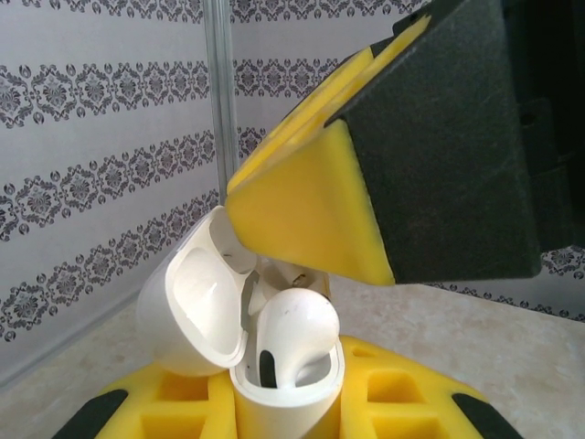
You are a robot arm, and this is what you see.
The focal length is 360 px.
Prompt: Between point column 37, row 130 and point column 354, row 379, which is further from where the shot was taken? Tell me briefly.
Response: My answer is point column 37, row 130.

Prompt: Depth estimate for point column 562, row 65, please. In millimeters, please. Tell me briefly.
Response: That's 71 mm.

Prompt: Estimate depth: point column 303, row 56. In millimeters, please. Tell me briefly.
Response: The camera is 658 mm from point column 303, row 56.

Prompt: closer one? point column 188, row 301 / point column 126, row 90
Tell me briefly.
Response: Point column 188, row 301 sits closer.

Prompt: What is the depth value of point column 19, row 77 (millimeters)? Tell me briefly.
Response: I'd estimate 435 mm.

